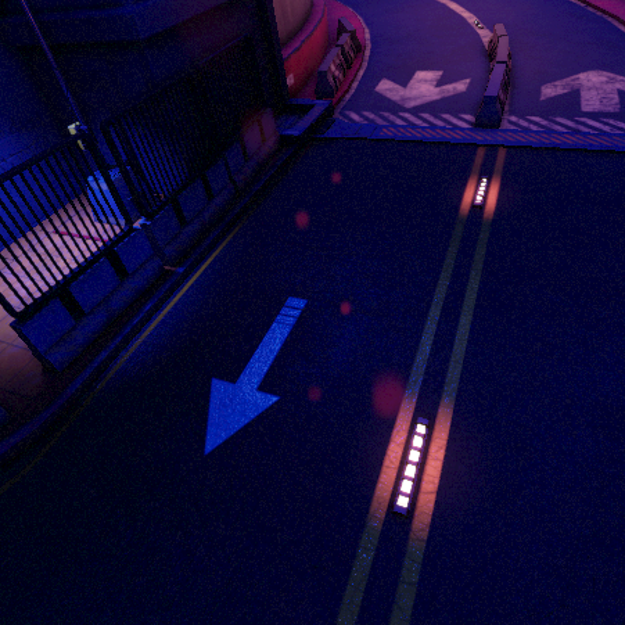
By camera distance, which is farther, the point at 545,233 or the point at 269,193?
the point at 269,193

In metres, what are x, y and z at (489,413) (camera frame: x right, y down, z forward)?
(2.28, 1.27, 5.75)

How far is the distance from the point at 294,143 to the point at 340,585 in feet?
33.1

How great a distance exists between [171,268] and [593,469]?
7.32 meters

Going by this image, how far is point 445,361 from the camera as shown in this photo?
6.40m

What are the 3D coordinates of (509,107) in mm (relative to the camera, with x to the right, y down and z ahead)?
(5582, -5825, 11860)

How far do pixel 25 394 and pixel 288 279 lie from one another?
4424 millimetres

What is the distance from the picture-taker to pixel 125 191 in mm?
9639

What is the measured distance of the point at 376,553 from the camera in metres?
4.90

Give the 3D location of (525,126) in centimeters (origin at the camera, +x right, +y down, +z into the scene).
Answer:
(556, -485, 1093)

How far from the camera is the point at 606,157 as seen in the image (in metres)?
9.41

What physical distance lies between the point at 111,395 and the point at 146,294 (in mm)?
1993

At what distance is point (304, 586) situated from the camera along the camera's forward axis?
481 cm

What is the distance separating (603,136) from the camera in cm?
990

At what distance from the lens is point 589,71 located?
12.9m

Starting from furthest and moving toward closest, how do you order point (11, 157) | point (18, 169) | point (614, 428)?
point (11, 157)
point (18, 169)
point (614, 428)

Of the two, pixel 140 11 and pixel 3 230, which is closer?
pixel 140 11

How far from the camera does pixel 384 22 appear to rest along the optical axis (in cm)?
2026

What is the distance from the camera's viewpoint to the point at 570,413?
5582 millimetres

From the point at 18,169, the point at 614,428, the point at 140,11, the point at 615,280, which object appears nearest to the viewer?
the point at 614,428

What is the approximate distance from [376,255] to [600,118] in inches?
304

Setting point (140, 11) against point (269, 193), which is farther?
point (269, 193)

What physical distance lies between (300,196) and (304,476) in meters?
6.51
